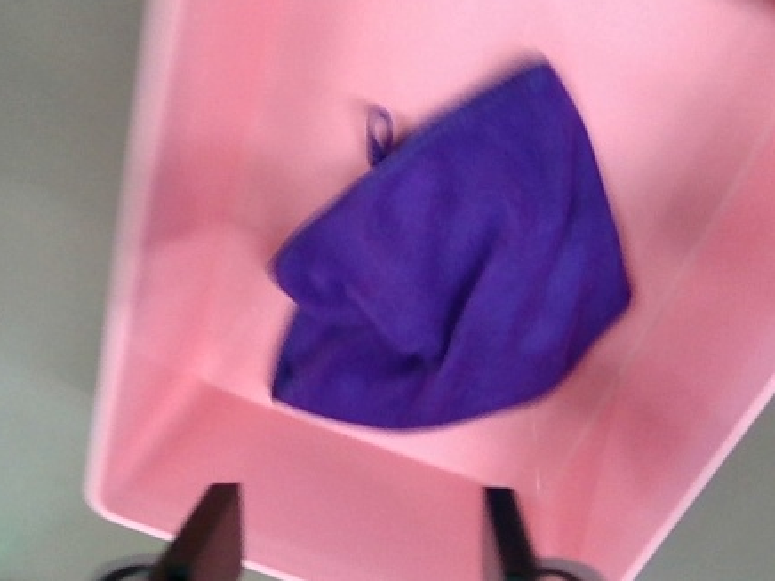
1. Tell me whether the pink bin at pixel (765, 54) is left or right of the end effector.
Right.
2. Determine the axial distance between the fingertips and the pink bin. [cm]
Approx. 14.0 cm.
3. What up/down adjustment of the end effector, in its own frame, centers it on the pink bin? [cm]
13.6 cm up.
